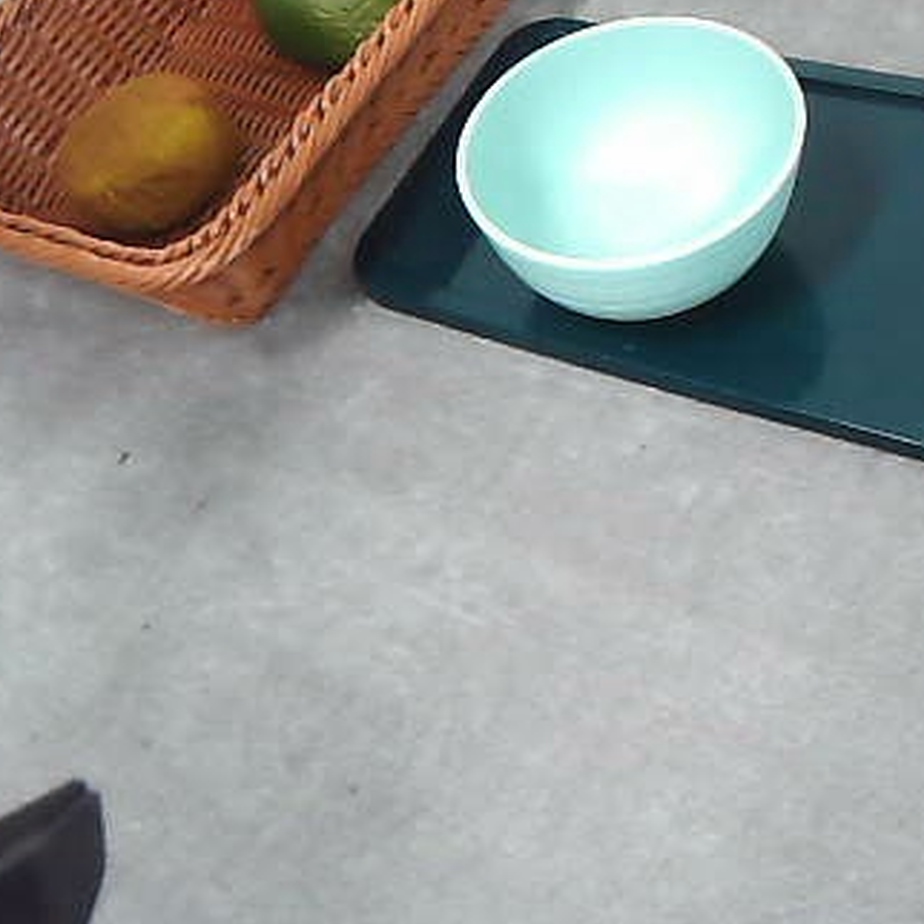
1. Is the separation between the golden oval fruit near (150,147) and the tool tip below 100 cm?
Yes
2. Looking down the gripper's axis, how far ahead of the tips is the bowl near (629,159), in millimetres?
~404 mm
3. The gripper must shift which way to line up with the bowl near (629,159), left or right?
Right
